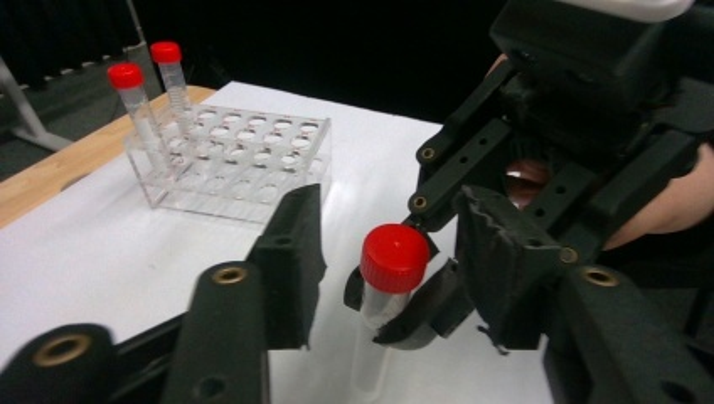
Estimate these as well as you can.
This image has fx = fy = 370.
Assess if pixel column 575, row 177 is at a larger distance from the camera than pixel column 204, row 315.
(A) No
(B) Yes
(B)
please estimate depth for pixel column 556, row 206
(A) 19.8 centimetres
(B) 11.8 centimetres
(B)
depth check: pixel column 549, row 280 beyond pixel column 135, row 322?
(A) No
(B) Yes
(A)
Is pixel column 133, row 78 more than 15 centimetres from where the picture was taken?
(A) Yes
(B) No
(A)
How much distance separates the camera from pixel column 315, row 342?
(A) 91.8 centimetres
(B) 47.7 centimetres
(C) 12.8 centimetres
(D) 24.7 centimetres
(D)
